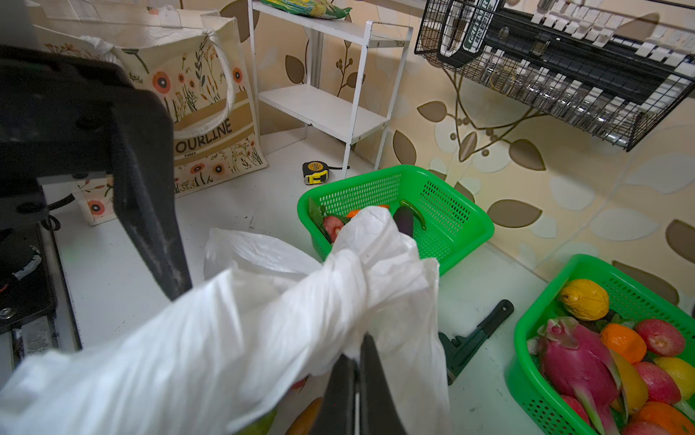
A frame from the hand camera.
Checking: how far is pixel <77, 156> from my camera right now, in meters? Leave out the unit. 0.116
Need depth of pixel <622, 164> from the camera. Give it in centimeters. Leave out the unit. 44.3
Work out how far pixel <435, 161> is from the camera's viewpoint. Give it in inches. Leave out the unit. 27.0
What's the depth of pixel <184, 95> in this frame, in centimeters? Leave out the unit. 42.8
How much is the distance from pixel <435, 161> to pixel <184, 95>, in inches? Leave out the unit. 23.2
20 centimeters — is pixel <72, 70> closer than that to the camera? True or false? True.
